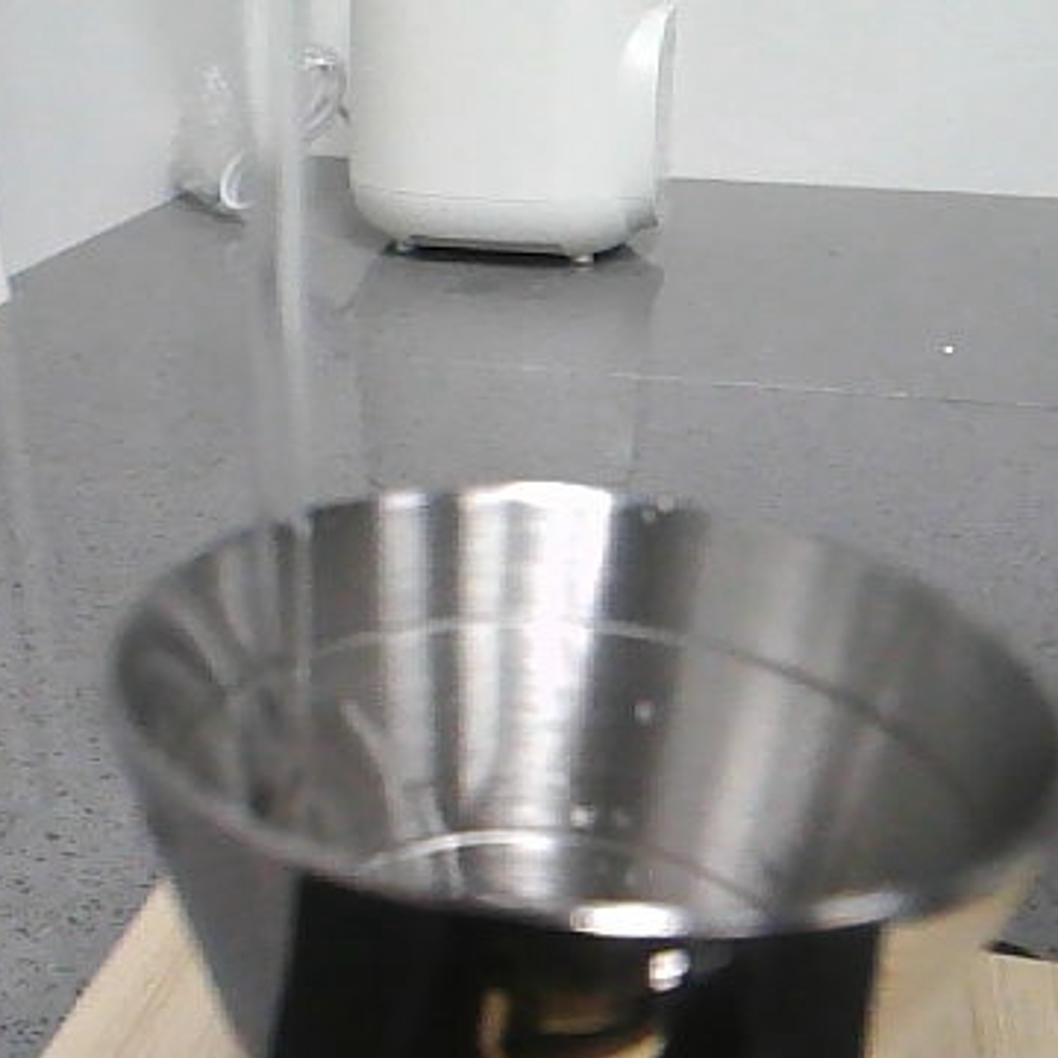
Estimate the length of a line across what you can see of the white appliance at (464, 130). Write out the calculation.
Actual size ≈ 20.1 cm
Endpoints: (354, 130), (665, 130)
Apparent size = 665 - 354 = 311 px
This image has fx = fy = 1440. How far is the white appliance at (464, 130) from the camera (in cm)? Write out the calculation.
Depth = focal length · actual size / apparent size = 1440 · 20.1 / 311 = 93.1 cm
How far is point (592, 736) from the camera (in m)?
0.093
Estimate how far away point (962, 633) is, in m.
0.079
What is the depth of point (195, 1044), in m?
0.280
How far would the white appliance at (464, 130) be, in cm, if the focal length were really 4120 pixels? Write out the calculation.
Depth = focal length · actual size / apparent size = 4120 · 20.1 / 311 = 266.3 cm
